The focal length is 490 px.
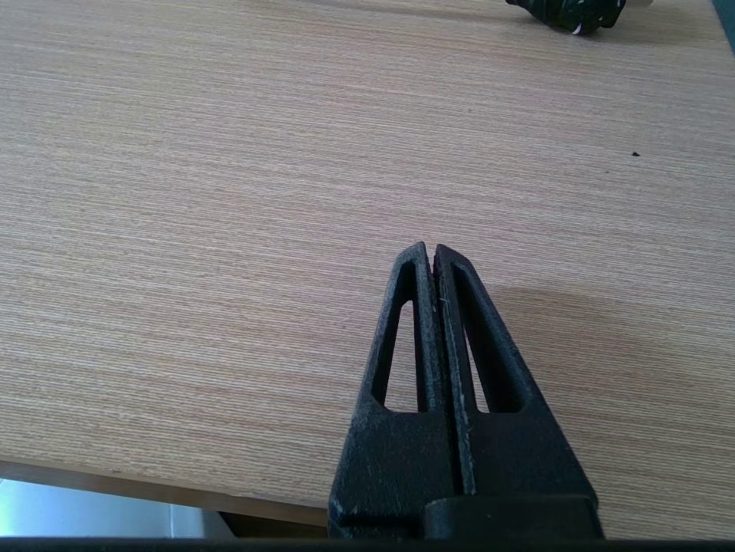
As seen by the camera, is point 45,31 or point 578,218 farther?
point 45,31

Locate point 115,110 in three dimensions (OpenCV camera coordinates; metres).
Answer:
(-0.089, -0.059, 0.179)

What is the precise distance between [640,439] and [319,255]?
0.319 feet

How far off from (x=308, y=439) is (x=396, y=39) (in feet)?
0.54

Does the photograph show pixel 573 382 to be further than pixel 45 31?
No

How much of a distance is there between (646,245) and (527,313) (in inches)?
1.88

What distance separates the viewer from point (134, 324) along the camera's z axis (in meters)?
0.13

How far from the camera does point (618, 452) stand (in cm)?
11.6

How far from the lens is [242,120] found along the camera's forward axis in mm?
177

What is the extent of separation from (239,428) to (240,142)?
98 millimetres

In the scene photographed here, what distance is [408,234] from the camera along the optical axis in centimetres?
15.1

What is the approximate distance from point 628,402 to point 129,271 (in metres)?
0.14

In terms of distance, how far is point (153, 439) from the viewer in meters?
0.12

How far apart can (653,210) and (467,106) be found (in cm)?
7.4

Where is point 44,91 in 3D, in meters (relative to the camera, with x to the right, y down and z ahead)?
(-0.118, -0.067, 0.184)

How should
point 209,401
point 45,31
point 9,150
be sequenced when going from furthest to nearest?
point 45,31 → point 9,150 → point 209,401

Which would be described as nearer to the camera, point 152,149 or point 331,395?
point 331,395

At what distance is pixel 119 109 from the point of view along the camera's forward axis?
180 mm

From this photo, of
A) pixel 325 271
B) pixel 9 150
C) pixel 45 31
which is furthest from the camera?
pixel 45 31

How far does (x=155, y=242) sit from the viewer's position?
0.487 ft

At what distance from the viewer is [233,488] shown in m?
0.11

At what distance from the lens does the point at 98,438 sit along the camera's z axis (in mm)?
118

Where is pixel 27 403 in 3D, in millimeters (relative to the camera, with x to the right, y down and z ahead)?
(-82, 31, 123)
